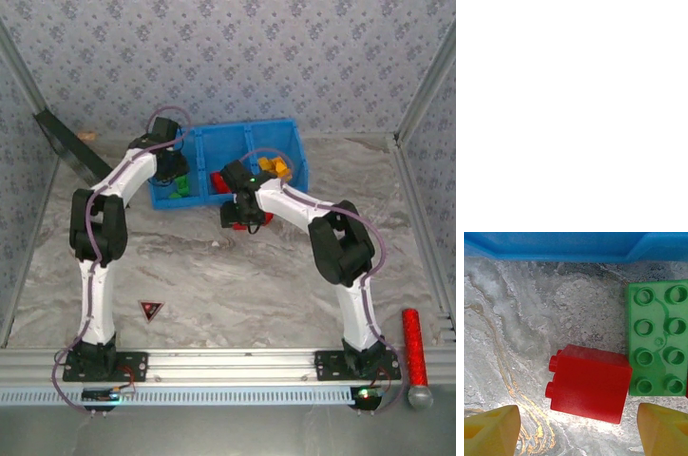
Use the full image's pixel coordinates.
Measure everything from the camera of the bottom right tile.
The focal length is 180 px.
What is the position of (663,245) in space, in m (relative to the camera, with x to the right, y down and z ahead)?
(0.031, -0.036, 0.065)

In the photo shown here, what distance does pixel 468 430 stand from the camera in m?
0.07

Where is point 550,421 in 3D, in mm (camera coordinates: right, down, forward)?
(-19, 58, 136)

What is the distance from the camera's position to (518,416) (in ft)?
0.31

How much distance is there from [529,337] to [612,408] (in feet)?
0.23

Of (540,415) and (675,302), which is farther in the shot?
(540,415)

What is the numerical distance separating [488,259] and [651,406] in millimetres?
131

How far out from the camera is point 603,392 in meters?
0.09

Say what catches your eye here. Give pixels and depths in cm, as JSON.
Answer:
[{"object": "long green brick", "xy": [659, 337], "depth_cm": 9.7}, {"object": "worktop", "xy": [488, 325], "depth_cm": 12.9}, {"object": "red brick", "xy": [588, 383], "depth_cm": 9.4}]

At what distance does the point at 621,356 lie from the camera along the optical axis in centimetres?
11.4

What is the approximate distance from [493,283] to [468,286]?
19 mm

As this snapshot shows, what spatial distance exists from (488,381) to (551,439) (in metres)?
0.07

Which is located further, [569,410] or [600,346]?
[600,346]

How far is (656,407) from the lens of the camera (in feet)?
0.28

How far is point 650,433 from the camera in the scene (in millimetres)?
80

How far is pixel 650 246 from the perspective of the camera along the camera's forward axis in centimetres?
6.6

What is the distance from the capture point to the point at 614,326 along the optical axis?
11.8 centimetres
